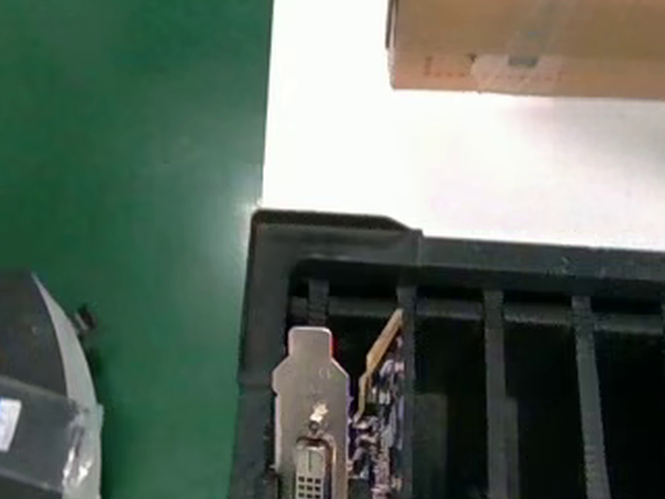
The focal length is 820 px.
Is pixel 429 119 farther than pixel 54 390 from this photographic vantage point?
No

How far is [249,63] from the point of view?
55.32 inches

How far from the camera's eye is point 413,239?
363mm

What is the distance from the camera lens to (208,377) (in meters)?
1.166

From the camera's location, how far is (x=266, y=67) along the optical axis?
1401 millimetres

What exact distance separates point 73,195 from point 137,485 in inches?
18.61

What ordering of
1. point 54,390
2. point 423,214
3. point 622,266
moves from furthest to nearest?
1. point 54,390
2. point 423,214
3. point 622,266

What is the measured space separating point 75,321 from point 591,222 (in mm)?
788

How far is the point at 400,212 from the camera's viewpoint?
54.2 cm

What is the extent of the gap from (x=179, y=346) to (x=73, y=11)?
69.2 cm

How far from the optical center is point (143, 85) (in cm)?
138.2

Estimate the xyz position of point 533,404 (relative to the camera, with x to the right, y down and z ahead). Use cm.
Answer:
(11.0, 8.5, 46.4)

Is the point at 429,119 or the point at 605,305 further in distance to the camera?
the point at 429,119

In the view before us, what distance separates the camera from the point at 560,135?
22.30 inches

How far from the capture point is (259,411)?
33.5 centimetres

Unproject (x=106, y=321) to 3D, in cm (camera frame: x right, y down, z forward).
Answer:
(-33.7, 10.8, 119.7)

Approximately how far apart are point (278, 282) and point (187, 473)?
32.64 inches
